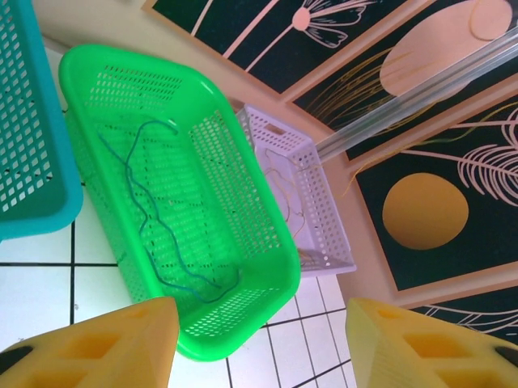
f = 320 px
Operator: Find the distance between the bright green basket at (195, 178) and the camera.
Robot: 21.0 inches
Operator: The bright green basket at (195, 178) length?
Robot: 14.6 inches
